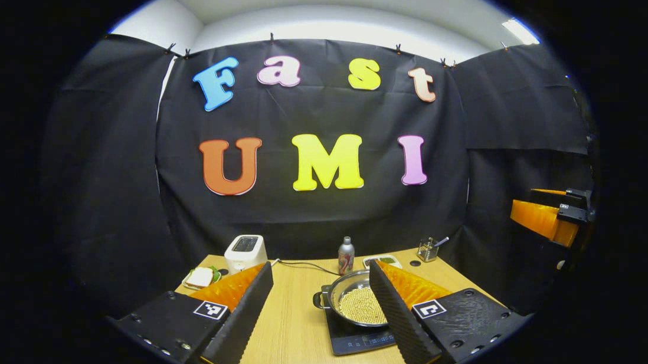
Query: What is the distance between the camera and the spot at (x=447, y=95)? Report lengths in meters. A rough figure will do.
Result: 0.87
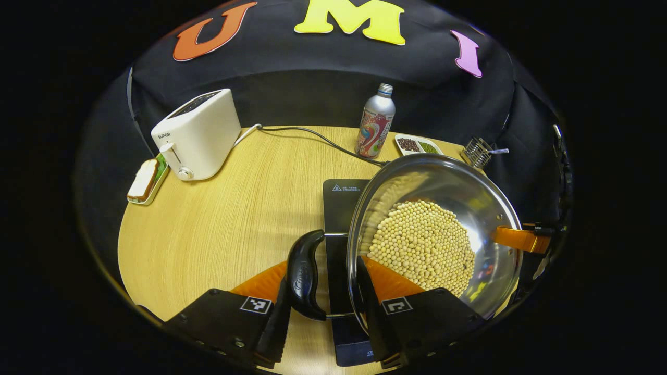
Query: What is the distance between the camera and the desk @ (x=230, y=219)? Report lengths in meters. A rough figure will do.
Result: 0.24
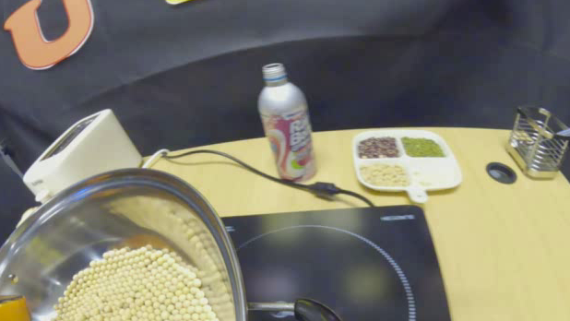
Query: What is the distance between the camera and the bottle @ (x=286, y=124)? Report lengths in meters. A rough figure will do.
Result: 0.40
